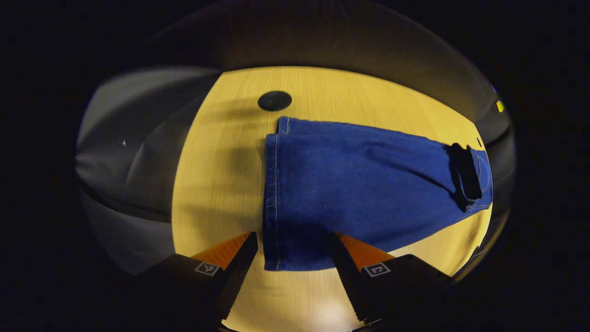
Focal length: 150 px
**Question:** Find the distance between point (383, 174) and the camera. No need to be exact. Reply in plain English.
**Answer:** Point (383, 174) has a depth from the camera of 18 cm.

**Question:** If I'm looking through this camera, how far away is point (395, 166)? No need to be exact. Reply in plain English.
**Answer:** Relative to the camera, point (395, 166) sits at a depth of 18 cm.

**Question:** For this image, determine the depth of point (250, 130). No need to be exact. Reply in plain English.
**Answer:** Point (250, 130) sits 20 cm from the camera.

